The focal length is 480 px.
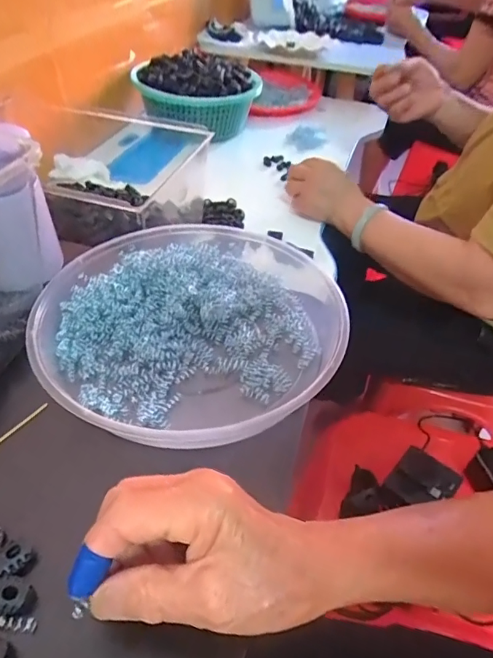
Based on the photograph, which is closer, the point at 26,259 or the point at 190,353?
the point at 190,353

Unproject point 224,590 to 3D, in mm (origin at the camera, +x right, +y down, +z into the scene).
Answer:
(-9, 112, 207)

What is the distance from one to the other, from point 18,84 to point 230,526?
827 millimetres

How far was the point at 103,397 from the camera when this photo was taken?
34.4 centimetres

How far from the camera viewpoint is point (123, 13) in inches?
48.38

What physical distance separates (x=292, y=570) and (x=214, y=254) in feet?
0.945

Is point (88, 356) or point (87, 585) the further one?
point (88, 356)

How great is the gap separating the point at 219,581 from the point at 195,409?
149mm

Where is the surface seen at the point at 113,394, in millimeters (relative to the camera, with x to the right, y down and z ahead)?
(-95, 47, 348)

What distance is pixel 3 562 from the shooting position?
26.2 centimetres

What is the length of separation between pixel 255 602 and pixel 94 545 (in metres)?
0.075

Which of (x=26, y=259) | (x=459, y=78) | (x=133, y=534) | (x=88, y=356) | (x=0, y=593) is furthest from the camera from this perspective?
(x=459, y=78)

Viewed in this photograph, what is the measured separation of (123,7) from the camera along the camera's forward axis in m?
1.228

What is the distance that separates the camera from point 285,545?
22.4cm

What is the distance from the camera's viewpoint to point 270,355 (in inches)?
15.06

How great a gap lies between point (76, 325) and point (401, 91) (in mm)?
563

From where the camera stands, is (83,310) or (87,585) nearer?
(87,585)

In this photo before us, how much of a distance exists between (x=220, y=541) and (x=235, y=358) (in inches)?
7.05

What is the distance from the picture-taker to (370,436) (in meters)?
0.686

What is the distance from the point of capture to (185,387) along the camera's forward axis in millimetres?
361

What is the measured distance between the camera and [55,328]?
38.2 cm

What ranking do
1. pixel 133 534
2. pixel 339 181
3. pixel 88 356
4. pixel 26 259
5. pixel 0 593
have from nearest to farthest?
pixel 133 534, pixel 0 593, pixel 88 356, pixel 26 259, pixel 339 181

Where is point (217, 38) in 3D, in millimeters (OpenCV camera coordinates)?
(-69, -702, 1172)
